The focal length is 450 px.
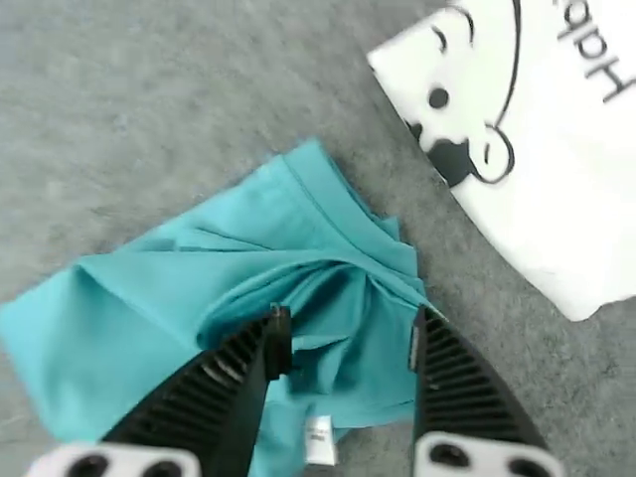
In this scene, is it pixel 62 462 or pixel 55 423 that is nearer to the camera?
pixel 62 462

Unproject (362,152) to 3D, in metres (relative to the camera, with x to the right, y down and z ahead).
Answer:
(0.026, -0.039, 0.215)

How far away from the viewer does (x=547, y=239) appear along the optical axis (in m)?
0.20

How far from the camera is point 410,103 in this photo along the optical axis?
199mm

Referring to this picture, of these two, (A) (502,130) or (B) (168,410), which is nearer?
(B) (168,410)

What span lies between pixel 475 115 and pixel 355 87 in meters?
0.06

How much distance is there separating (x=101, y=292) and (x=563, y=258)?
194 millimetres

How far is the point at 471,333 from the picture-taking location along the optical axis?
217 millimetres

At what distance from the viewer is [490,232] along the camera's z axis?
0.684ft

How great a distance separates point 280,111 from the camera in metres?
0.21

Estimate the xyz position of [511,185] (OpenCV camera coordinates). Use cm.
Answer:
(9.2, -2.2, 20.5)

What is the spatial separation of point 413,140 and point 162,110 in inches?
4.68

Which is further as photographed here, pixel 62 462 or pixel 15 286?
pixel 15 286

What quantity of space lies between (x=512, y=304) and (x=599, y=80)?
11.0 cm

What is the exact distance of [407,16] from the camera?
0.714 feet

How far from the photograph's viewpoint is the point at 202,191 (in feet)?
0.69

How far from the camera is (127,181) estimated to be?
20.9cm
